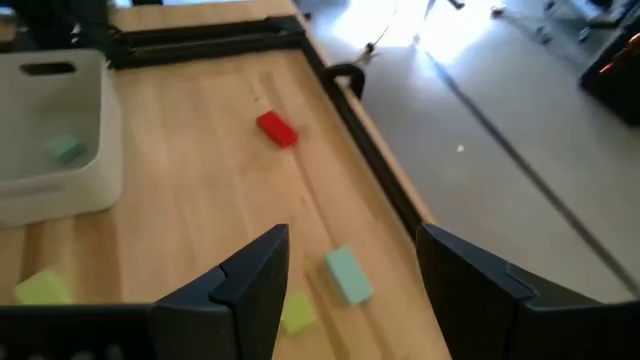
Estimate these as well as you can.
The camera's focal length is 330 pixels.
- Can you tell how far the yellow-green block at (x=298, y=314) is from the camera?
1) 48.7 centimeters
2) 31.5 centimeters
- 2) 31.5 centimeters
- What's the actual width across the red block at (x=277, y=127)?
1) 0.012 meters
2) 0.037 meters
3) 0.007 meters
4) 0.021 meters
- 2) 0.037 meters
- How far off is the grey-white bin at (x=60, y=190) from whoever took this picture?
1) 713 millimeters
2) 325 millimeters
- 2) 325 millimeters
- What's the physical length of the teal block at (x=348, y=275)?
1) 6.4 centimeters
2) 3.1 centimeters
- 1) 6.4 centimeters
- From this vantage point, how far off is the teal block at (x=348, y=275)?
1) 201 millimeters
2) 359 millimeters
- 2) 359 millimeters
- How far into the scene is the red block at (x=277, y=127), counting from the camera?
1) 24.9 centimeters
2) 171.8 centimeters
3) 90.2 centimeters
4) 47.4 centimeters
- 4) 47.4 centimeters
